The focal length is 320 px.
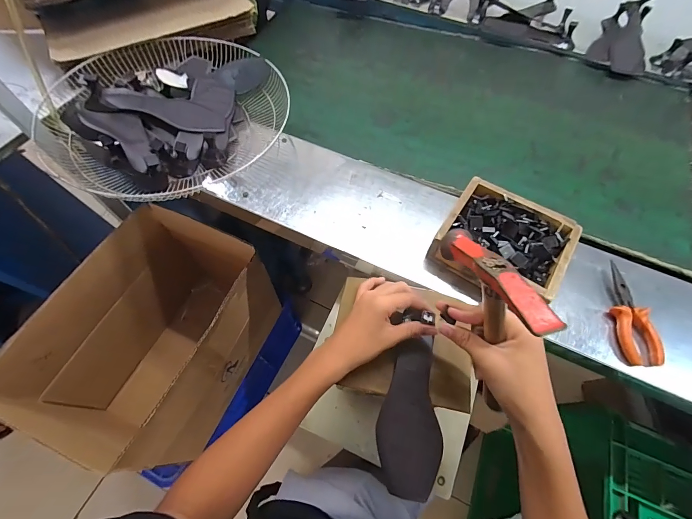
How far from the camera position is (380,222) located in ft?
1.852

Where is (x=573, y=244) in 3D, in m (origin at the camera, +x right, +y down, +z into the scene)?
(0.336, -0.022, 0.476)

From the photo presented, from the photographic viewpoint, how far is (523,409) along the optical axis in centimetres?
30.7

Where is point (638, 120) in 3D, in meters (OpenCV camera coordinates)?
(0.654, -0.311, 0.721)

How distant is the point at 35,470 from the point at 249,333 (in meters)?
1.103

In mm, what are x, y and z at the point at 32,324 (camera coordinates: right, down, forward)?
(-581, 119, 597)

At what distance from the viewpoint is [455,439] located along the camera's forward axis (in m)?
0.510

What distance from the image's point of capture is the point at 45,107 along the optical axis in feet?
1.947

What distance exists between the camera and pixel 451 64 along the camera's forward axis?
0.813 metres

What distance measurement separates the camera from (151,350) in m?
0.932

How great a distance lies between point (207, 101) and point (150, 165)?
21.7 cm

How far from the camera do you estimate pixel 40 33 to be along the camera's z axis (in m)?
0.690

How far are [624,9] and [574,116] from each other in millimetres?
394

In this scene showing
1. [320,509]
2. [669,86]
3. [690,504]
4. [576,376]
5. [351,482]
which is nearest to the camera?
[320,509]

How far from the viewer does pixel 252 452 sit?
1.153 feet

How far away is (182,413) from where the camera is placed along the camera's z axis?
0.627 m

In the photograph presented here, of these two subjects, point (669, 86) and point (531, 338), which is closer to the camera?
point (531, 338)

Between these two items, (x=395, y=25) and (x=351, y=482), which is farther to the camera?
(x=395, y=25)

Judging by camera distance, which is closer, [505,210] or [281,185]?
[505,210]

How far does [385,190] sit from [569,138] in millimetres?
440

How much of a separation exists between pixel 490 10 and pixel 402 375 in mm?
1032

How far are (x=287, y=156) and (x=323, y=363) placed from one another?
1.407 feet

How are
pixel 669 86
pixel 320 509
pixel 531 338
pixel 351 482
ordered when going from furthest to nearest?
pixel 669 86, pixel 351 482, pixel 320 509, pixel 531 338
